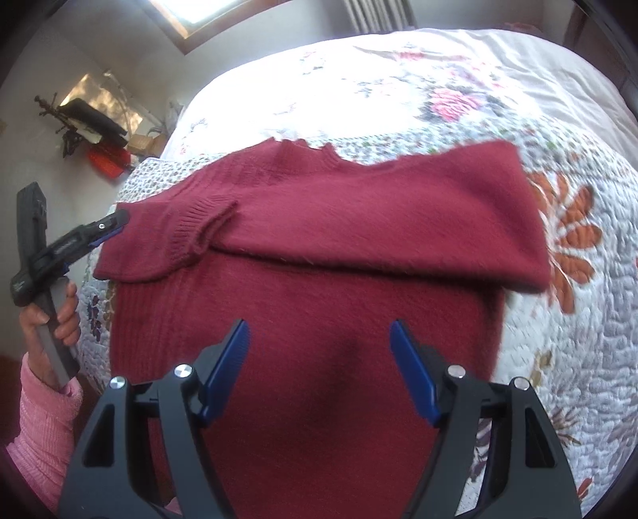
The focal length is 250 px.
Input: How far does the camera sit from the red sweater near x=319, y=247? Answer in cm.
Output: 17.3 cm.
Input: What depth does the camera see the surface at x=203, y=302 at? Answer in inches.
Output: 7.9 in.
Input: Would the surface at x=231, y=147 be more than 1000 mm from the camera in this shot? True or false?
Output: False.
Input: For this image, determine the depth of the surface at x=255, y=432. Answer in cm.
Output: 14.2 cm.
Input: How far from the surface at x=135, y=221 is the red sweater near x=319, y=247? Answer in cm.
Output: 34.8 cm.
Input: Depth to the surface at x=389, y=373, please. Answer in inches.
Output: 5.3 in.
